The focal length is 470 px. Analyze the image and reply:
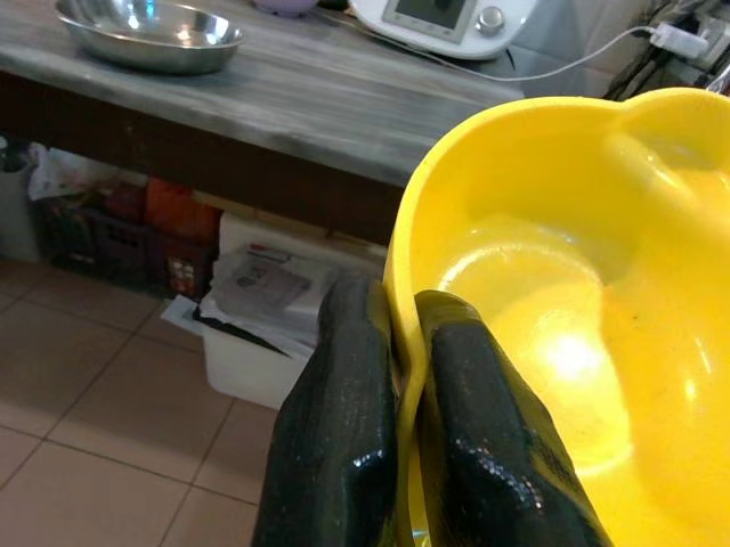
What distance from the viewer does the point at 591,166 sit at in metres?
0.14

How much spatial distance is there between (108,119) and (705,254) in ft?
1.40

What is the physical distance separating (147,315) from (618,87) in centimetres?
112.1

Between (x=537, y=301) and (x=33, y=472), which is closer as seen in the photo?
(x=537, y=301)

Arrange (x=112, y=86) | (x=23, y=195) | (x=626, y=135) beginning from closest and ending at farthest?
1. (x=626, y=135)
2. (x=112, y=86)
3. (x=23, y=195)

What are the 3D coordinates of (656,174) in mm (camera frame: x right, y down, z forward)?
(84, -29, 136)

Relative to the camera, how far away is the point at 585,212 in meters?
0.14

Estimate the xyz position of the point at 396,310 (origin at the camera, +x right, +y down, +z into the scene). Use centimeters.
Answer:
(0.4, 0.7, 8.1)

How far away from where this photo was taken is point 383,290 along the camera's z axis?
0.08m

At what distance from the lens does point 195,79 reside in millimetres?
402

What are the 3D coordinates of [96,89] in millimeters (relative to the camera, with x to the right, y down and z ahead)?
(-217, -145, 361)

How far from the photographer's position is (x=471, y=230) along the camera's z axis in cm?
13.8

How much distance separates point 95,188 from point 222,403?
597 millimetres

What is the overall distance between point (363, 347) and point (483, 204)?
3.15 inches

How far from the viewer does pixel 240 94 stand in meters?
0.40

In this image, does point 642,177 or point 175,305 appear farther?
point 175,305

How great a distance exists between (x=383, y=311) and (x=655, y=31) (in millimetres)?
814

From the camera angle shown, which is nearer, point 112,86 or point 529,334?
point 529,334

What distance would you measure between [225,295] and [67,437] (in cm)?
39.9

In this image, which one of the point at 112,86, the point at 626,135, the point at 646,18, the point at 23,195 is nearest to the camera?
the point at 626,135

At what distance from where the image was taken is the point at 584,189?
139 millimetres

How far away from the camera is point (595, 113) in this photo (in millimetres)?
120

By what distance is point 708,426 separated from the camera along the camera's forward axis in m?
0.13
